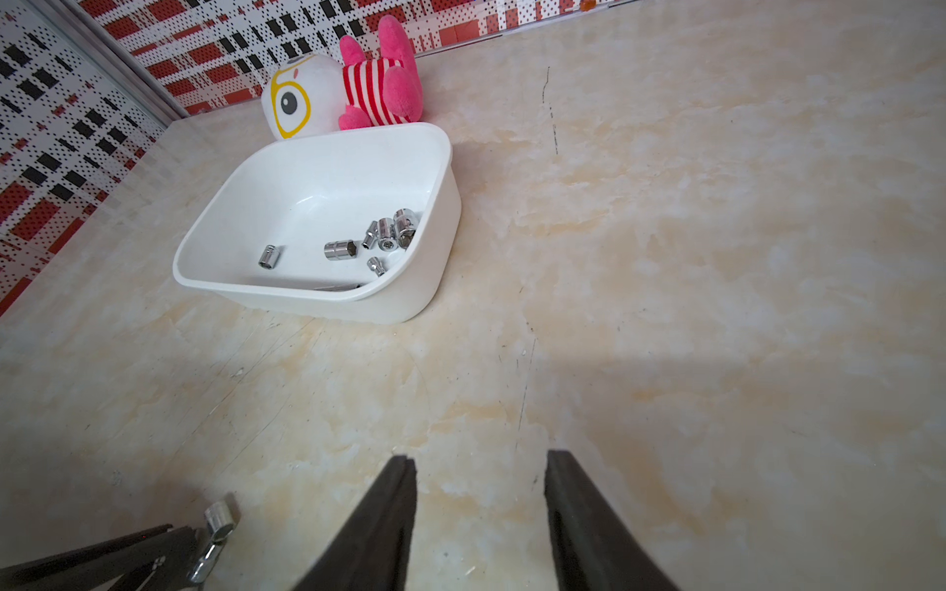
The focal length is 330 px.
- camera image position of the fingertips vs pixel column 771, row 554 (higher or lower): higher
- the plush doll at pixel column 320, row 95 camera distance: 14.5 inches
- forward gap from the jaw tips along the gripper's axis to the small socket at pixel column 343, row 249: 9.3 inches
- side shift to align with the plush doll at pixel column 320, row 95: left 6.9 inches
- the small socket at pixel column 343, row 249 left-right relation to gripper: left
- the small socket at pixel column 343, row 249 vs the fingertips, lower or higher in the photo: higher
